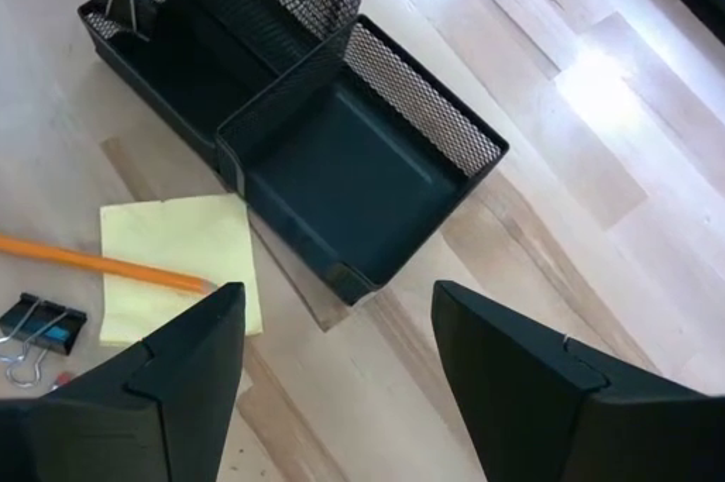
Suppose two grippers wait at opposite side edges of the image. Which one, left or right, has the shorter reach to the orange pencil located at column 41, row 247? Left
If the gripper needs to retreat from the orange pencil located at column 41, row 247, does it go right or left from the camera's viewpoint? Right
